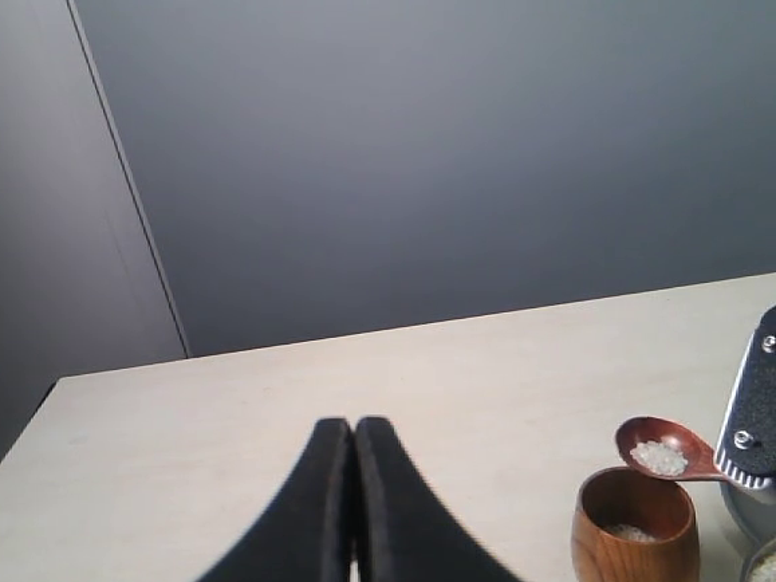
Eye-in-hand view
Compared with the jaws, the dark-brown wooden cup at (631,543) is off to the right.
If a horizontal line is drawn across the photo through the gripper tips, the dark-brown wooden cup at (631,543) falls below it.
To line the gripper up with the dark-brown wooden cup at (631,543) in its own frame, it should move 16.2 cm right and 19.6 cm down.
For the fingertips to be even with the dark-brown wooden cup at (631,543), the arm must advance 20.5 cm.
